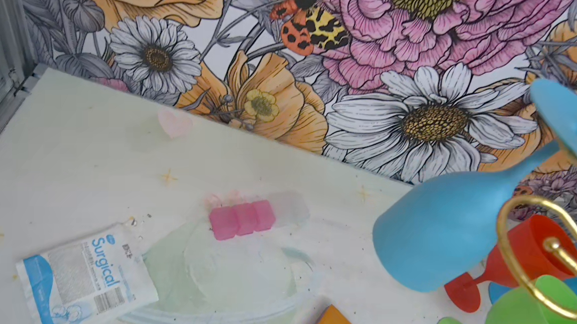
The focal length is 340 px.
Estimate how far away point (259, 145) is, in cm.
57.0
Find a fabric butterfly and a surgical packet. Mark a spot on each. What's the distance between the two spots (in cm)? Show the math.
Fabric butterfly: at (313, 30), depth ≈ 46.0 cm
Surgical packet: at (85, 281), depth ≈ 36.3 cm
Offset across the image ≈ 38.7 cm
Depth offset = 46.0 - 36.3 = 9.7 cm
Total distance = √(offset across the image² + depth offset²) = √(38.7² + 9.7²) = 39.9 cm
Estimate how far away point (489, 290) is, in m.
0.599
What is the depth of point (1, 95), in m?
0.477
